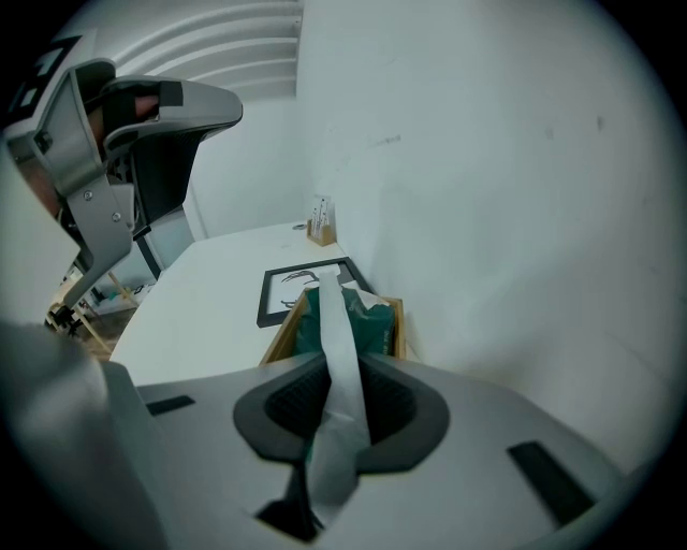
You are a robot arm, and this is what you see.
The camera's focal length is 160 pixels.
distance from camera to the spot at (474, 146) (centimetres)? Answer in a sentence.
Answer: Looking through the camera, the spot at (474, 146) is about 7.8 centimeters away.
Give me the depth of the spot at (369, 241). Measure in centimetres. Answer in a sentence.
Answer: In this image, the depth of the spot at (369, 241) is roughly 27.2 centimeters.
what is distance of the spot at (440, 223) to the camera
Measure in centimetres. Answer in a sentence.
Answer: Judging by eye, the spot at (440, 223) is 12.9 centimeters from the camera.
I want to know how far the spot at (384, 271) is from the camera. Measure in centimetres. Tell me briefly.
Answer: The depth of the spot at (384, 271) is 24.3 centimeters.
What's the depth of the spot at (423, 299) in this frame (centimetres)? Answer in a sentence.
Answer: The distance between the lens and the spot at (423, 299) is 17.0 centimeters.
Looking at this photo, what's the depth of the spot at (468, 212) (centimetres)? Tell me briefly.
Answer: The spot at (468, 212) sits 10.1 centimeters from the camera.
